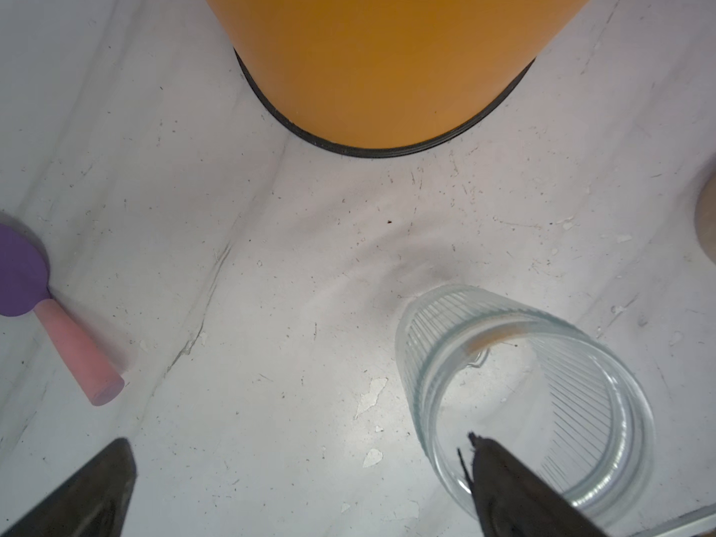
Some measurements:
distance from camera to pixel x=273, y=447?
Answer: Roughly 27.2 centimeters.
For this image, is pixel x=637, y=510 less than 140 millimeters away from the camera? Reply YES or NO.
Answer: NO
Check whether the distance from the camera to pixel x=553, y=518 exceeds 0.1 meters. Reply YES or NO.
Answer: NO
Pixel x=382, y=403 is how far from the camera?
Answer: That's 26.9 centimeters.
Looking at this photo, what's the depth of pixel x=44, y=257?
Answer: About 26.0 centimeters from the camera.
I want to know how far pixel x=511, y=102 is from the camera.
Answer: Depth: 25.4 centimeters.
